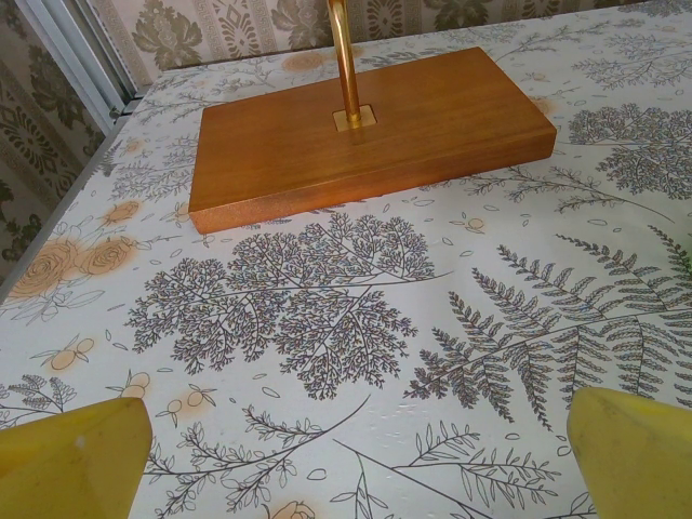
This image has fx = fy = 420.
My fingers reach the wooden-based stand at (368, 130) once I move 0.3 inches right, 1.2 inches up and 7.9 inches forward.
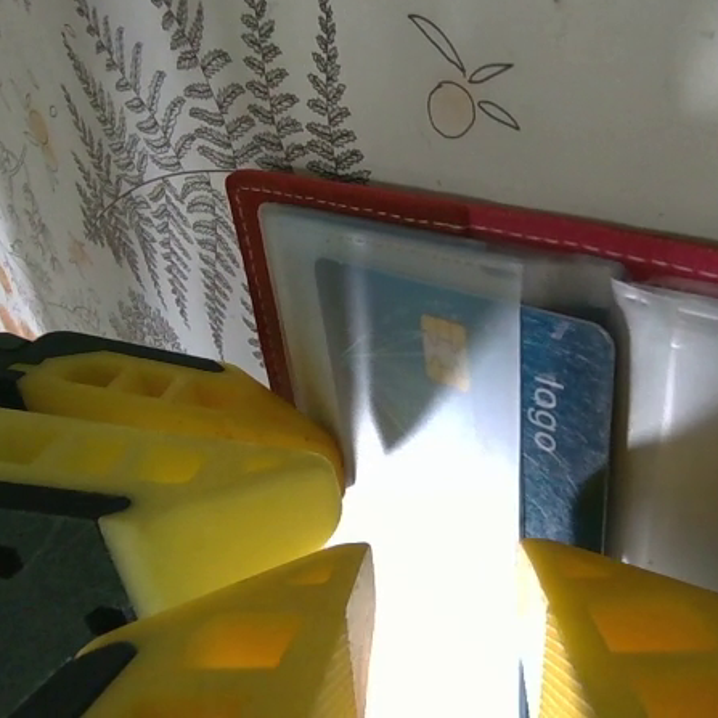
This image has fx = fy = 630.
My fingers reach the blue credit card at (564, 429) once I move 0.7 inches right, 0.8 inches up and 0.3 inches forward.
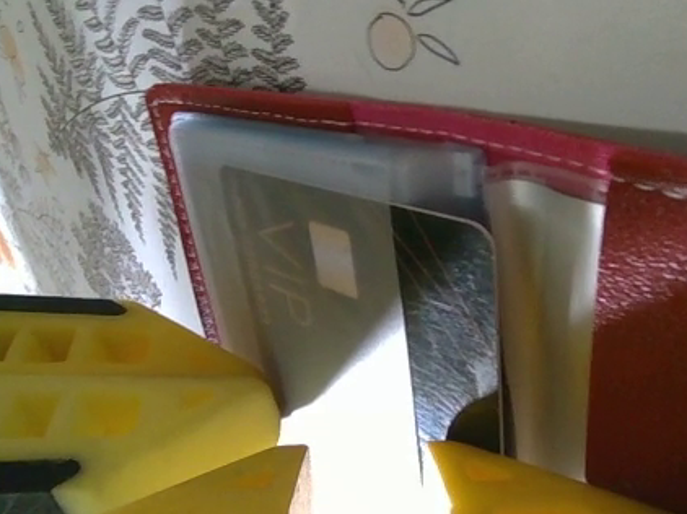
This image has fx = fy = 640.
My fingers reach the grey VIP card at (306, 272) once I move 0.4 inches left, 0.9 inches up and 0.8 inches forward.
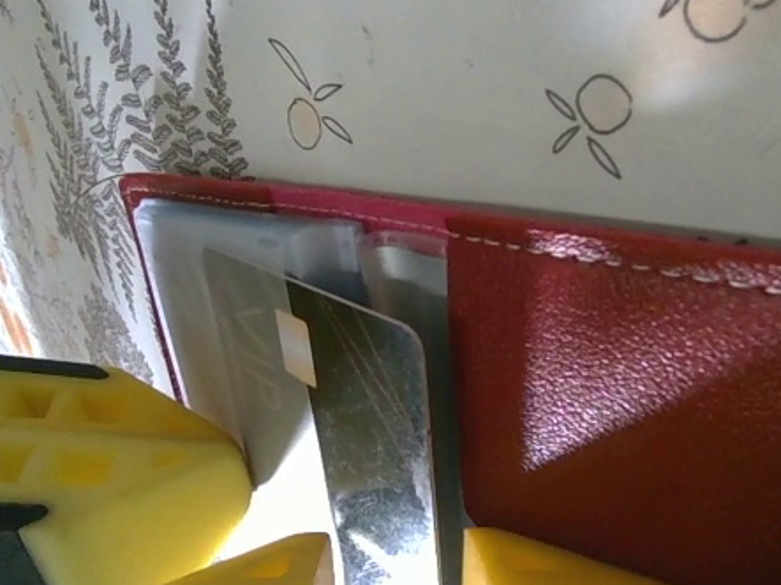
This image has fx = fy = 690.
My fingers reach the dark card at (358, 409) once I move 0.2 inches left, 0.6 inches up and 0.5 inches forward.
